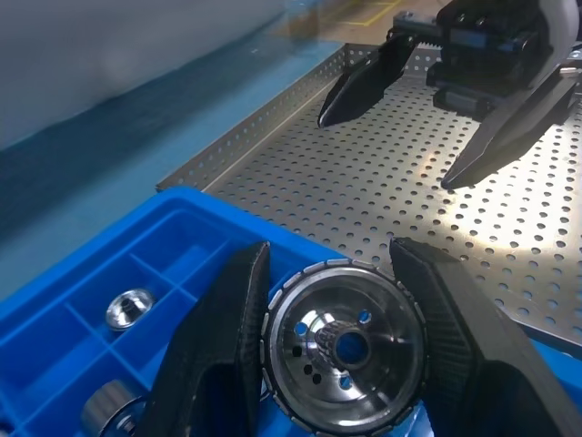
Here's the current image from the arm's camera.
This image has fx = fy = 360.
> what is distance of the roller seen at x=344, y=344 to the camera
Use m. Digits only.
0.084
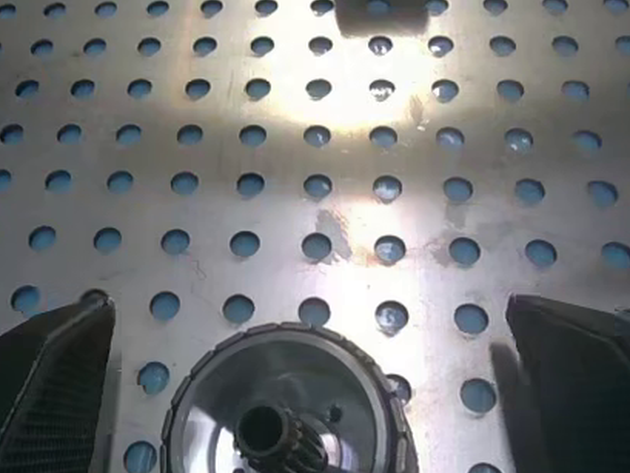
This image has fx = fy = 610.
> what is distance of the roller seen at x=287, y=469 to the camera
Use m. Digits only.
0.078
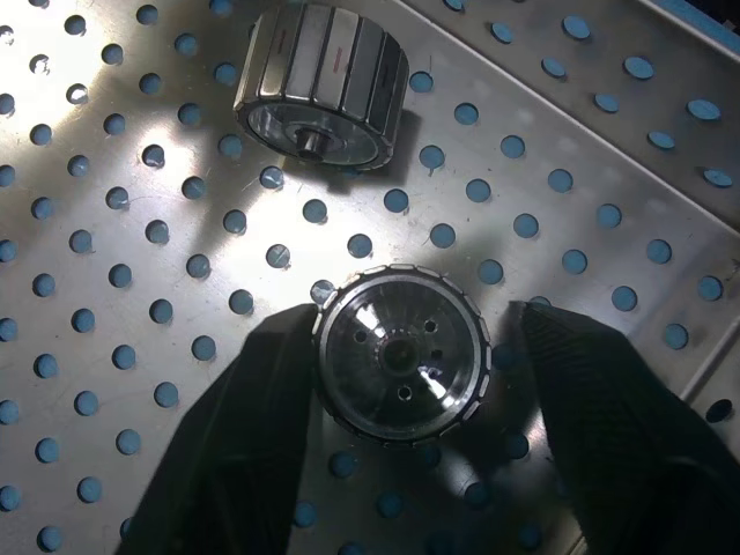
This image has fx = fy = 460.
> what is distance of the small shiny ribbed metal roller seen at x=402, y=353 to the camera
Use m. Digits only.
0.095
